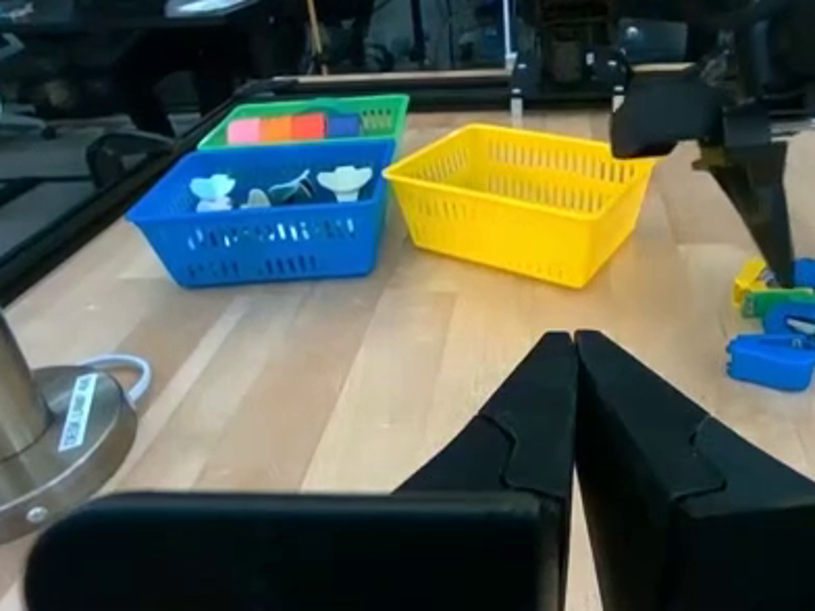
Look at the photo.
Which is at a greater distance from the camera, the blue basket at (312, 240) or the yellow basket at (529, 186)?
1: the yellow basket
2: the blue basket
1
How broad is the blue basket at (312, 240)?
1: 14.7 cm
2: 6.8 cm
3: 32.1 cm
1
How far is the green basket at (381, 111) from where the picture was taken?
1: 135.1 cm
2: 58.7 cm
3: 89.1 cm
2
